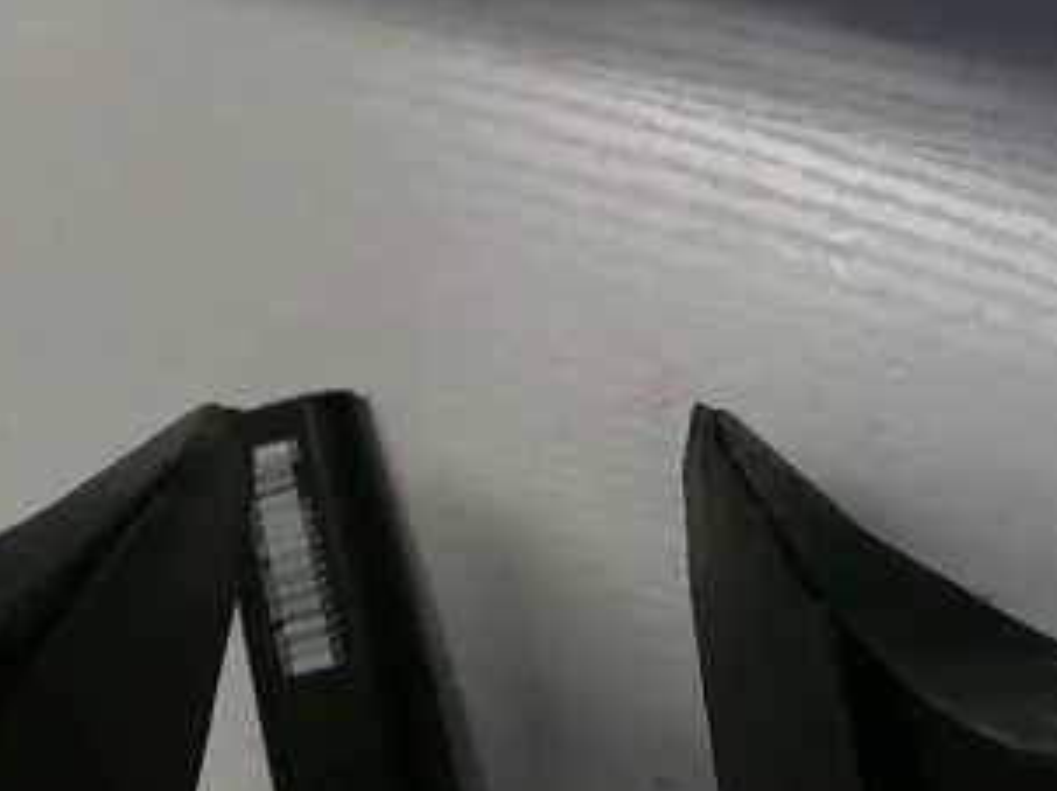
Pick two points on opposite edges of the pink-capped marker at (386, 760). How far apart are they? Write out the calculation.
Actual span ≈ 2.5 cm
Edges: (274, 785), (448, 747)
Apparent span = sqrt((448 - 274)^2 + (785 - 747)^2) = 178 px
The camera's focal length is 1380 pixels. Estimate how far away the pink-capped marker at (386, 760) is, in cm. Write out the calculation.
Depth = focal length * actual span / apparent span = 1380 * 2.5 / 178 = 19.4 cm
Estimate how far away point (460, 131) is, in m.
0.201
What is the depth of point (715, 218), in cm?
19.0
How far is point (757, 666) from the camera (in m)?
0.107
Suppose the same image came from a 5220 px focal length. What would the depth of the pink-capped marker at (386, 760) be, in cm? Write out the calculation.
Depth = focal length * actual span / apparent span = 5220 * 2.5 / 178 = 73.3 cm
